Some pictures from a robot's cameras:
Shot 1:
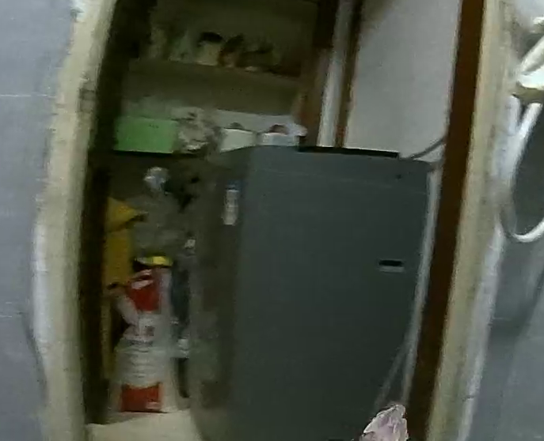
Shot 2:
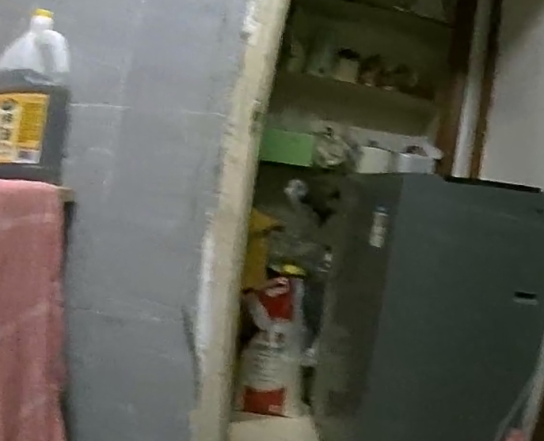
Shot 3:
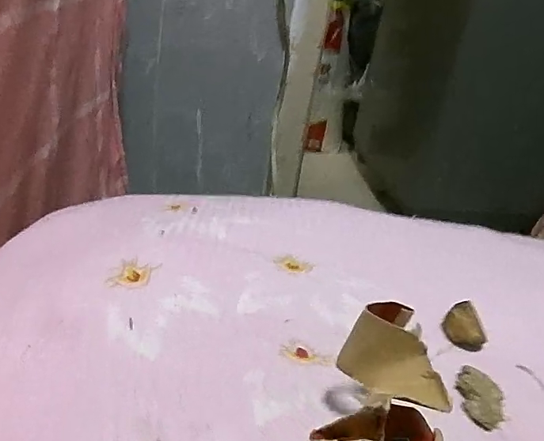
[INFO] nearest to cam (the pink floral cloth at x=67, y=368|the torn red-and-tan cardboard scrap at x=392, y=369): The torn red-and-tan cardboard scrap
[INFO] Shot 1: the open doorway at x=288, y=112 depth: 2.05 m
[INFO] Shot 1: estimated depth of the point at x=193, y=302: 1.49 m
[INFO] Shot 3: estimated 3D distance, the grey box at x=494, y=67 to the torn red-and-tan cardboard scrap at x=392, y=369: 1.02 m
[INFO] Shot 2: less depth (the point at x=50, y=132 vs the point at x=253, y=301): The point at x=50, y=132
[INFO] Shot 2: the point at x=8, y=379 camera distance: 0.45 m
